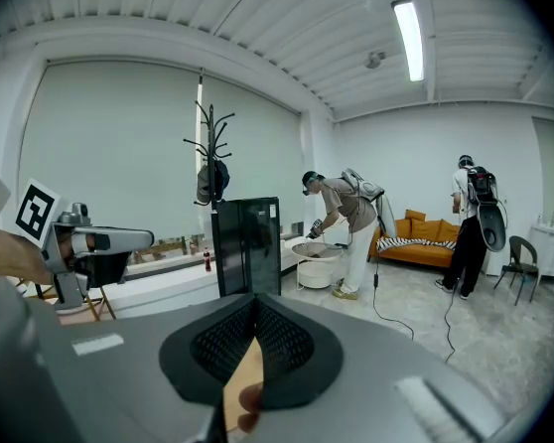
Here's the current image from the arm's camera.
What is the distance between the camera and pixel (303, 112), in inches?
approx. 87.8 inches
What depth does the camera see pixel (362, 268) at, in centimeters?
approx. 136.7 centimeters
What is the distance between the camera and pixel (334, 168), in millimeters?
approx. 2742 millimeters
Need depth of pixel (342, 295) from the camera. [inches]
approx. 56.7 inches
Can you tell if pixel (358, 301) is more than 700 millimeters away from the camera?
yes
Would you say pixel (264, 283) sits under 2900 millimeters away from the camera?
yes
